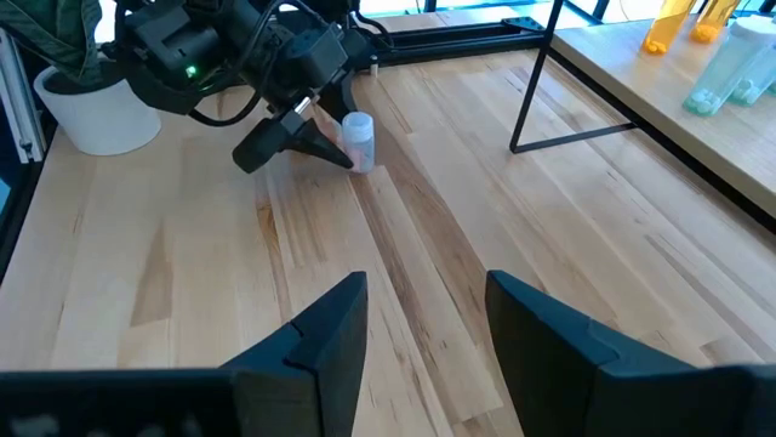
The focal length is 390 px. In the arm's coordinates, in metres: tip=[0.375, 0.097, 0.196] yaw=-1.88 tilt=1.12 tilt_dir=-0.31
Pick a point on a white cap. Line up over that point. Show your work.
White cap: pixel (753, 29)
Spot straight below the gripper: below the image
Error right in the image ~ 0.216 m
Error up in the image ~ 0.198 m
Image right, in the arm's axes = (cos(yaw), sin(yaw)) = (cos(-1.88), sin(-1.88)) = (-0.304, -0.953)
Image up, in the arm's axes = (-sin(yaw), cos(yaw)) = (0.953, -0.304)
Move = error right * image right + error up * image up = 0.216 * (-0.304, -0.953) + 0.198 * (0.953, -0.304) = (0.123, -0.266) m
Target = tip + move = (0.375, 0.097) + (0.123, -0.266) = (0.498, -0.169) m
Distance to move = sqrt(0.123**2 + (-0.266)**2) = 0.293 m
Already lined up (within 0.02 m)? 0.293 >= 0.02, so no
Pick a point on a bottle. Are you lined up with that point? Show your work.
Bottle: pixel (672, 28)
Spot straight below the gripper: below the image
Error right in the image ~ 0.233 m
Error up in the image ~ 0.299 m
Image right, in the arm's axes = (cos(yaw), sin(yaw)) = (cos(-1.88), sin(-1.88)) = (-0.304, -0.953)
Image up, in the arm's axes = (-sin(yaw), cos(yaw)) = (0.953, -0.304)
Move = error right * image right + error up * image up = 0.233 * (-0.304, -0.953) + 0.299 * (0.953, -0.304) = (0.214, -0.313) m
Target = tip + move = (0.375, 0.097) + (0.214, -0.313) = (0.589, -0.216) m
Distance to move = sqrt(0.214**2 + (-0.313)**2) = 0.379 m
Lined up (within 0.02 m)? 0.379 >= 0.02, so no
